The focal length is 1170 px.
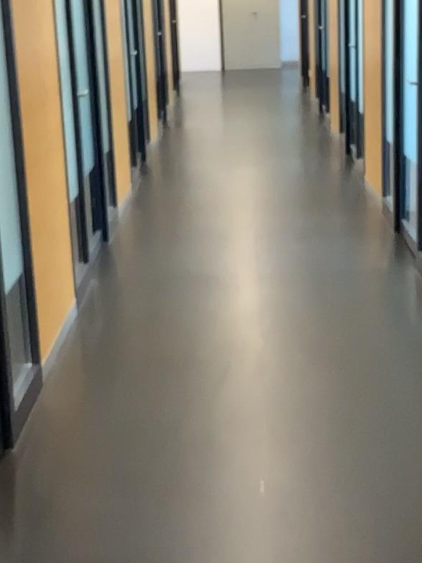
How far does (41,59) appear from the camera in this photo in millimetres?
4689

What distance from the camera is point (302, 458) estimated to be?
3.95 metres

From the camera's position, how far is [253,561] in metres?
3.30

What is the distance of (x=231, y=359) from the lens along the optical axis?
16.2ft
